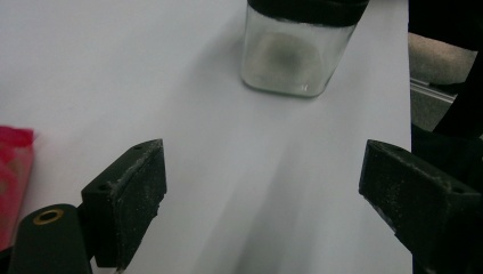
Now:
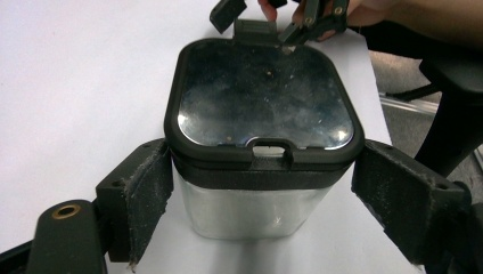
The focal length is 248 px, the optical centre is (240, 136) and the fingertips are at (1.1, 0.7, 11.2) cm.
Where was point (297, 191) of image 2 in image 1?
[326, 27]
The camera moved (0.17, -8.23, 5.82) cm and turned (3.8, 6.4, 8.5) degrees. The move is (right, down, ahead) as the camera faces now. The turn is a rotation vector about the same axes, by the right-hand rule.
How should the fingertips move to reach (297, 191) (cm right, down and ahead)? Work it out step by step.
Same point in image 1: (326, 27)
Lens distortion: small
Corrected for the turn = (326, 27) rotated by (-3.8, -6.4, -8.5) degrees = (279, 40)
Shift in y = 40 − 191 = -151 px
Pixels from centre = 40 − 136 = -96 px
Depth = (focal length × move down − pixels from centre × move ahead) ÷ shift = (248 × (-8.23) − (-96) × 5.82) ÷ (-151) = (-2041.04 − (-558.72)) ÷ (-151) = -1482.32 ÷ (-151) = 9.8 cm
Right of the camera = (x − centre x) × depth ÷ focal length = (297 − 240) × 9.8 ÷ 248 = 2.3 cm
Down from the camera = (y − centre y) × depth ÷ focal length = (191 − 136) × 9.8 ÷ 248 = 2.2 cm
From the fingertips = (right, down, depth) − fingertips = (2.3, 2.2, 9.8) − (1.1, 0.7, 11.2) = (1.2, 1.5, -1.4) cm
Between the fingers? yes
